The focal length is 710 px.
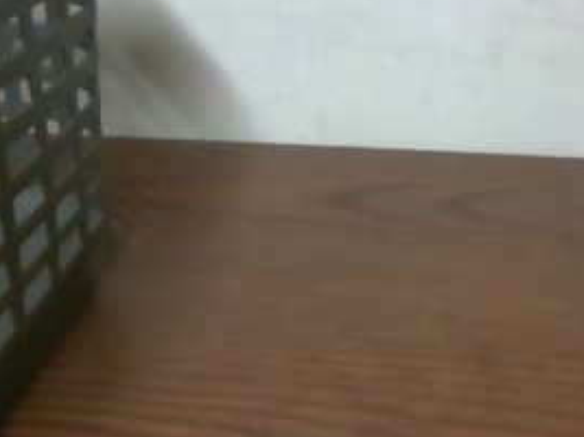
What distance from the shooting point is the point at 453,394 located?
0.349 metres

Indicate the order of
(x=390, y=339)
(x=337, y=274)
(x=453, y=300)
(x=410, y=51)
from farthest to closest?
(x=410, y=51) → (x=337, y=274) → (x=453, y=300) → (x=390, y=339)

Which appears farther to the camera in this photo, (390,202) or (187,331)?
(390,202)

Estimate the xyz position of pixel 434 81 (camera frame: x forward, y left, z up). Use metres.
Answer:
(0.587, -0.119, 0.114)

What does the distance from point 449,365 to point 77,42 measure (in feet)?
0.827

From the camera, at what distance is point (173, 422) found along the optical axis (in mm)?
345

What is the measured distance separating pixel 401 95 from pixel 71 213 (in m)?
0.310

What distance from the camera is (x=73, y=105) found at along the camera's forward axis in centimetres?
38.1

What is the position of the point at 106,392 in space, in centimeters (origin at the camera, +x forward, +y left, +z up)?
(36.7, 8.9, -8.6)

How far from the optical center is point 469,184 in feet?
1.819

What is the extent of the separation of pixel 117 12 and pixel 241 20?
0.322 feet

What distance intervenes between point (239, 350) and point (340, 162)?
0.249m

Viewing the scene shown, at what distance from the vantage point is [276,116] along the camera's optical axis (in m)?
0.624

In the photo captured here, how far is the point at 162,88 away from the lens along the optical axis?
2.057 ft

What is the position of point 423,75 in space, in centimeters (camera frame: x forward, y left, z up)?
(58.7, -11.0, 11.9)

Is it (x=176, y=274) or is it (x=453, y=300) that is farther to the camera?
(x=176, y=274)

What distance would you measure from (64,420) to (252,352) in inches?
3.73

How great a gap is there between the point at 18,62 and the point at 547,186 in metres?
0.389

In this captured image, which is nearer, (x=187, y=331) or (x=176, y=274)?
(x=187, y=331)

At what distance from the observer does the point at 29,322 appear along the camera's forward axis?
353mm

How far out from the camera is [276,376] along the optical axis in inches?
14.57

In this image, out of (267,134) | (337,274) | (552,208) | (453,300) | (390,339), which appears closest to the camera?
(390,339)

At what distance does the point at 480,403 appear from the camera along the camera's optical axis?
341 mm
